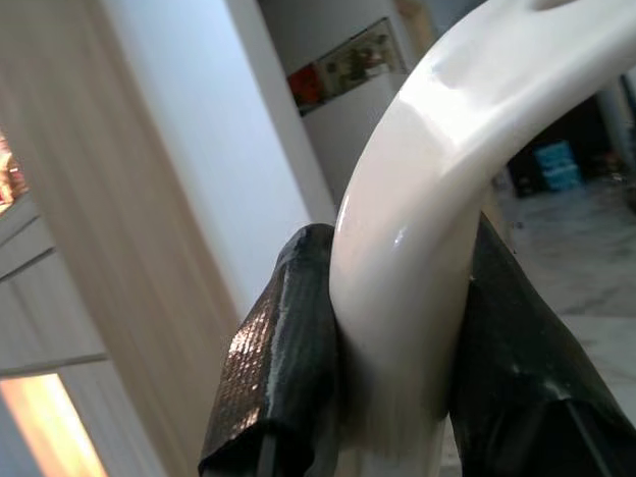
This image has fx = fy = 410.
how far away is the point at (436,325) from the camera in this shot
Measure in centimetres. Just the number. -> 6.1
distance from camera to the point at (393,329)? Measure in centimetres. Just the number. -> 6.0
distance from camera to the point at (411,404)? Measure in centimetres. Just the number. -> 6.7
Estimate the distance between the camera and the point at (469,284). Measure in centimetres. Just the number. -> 6.4
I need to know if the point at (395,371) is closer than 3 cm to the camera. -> No.
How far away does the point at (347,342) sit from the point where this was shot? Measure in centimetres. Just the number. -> 6.3
